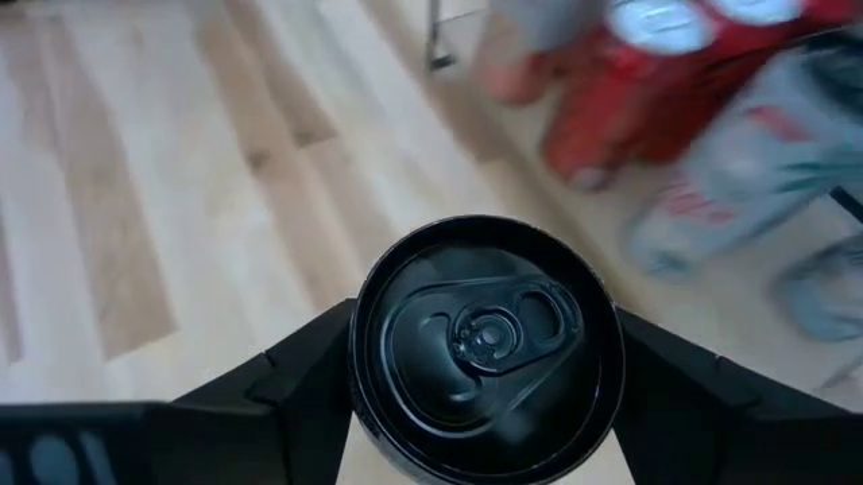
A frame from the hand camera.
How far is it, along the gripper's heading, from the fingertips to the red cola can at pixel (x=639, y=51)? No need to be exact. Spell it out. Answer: One hundred fifty-five millimetres.
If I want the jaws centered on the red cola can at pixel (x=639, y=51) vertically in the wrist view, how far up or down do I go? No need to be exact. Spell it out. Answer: Up: seventy-one millimetres.
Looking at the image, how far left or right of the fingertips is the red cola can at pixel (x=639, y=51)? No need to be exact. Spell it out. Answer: Right: ninety-six millimetres.
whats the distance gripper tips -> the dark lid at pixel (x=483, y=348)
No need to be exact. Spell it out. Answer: Eighteen millimetres.
